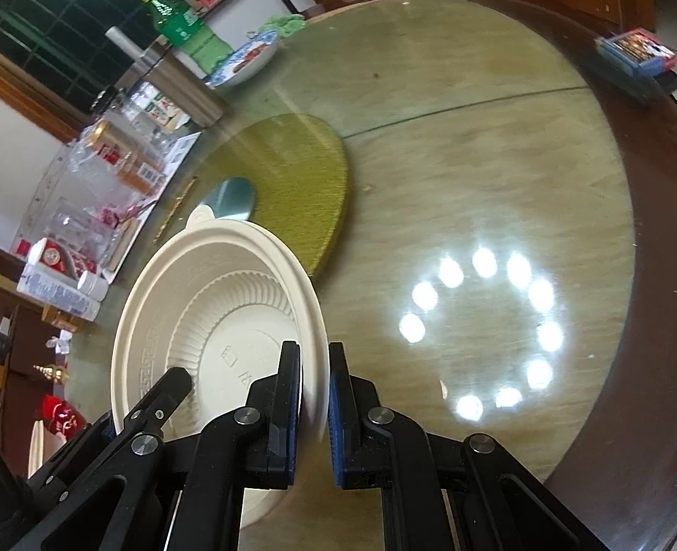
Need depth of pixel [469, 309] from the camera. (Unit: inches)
In this image, the depth of pixel [469, 309] is roughly 8.3 inches.
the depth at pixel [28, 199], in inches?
The camera's distance to pixel [28, 199] comes out to 46.7 inches.
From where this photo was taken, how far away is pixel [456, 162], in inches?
In camera coordinates, pixel [456, 162] has a depth of 10.3 inches.
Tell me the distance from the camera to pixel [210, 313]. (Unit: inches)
The estimated depth of pixel [210, 313] from the camera is 7.5 inches.
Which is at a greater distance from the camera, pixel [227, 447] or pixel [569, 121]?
Between pixel [227, 447] and pixel [569, 121], the more distant from the lens is pixel [569, 121].
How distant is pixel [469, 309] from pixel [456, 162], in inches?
The vector from pixel [456, 162] to pixel [469, 309] has a length of 5.1 inches.
